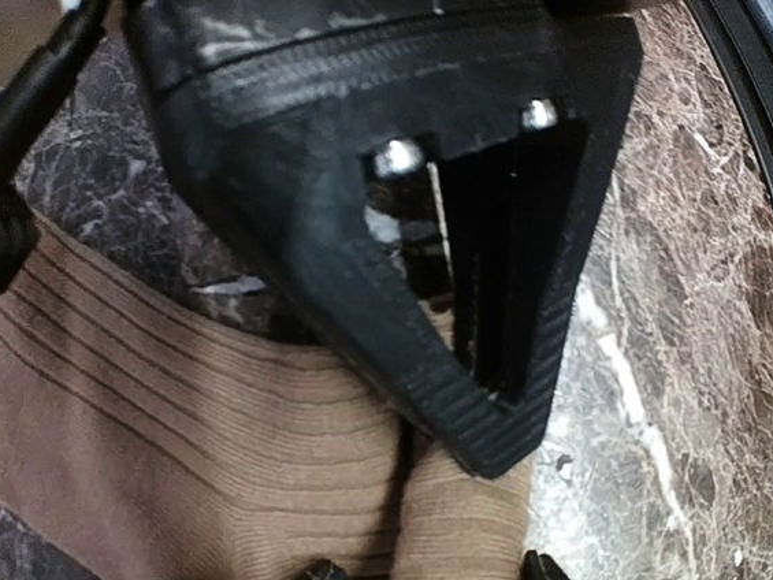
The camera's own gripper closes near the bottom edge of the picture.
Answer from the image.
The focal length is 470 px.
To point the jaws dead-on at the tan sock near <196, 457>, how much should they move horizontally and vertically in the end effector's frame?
left: 5.3 cm, up: 2.3 cm
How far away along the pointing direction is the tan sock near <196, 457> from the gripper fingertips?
1.1 cm
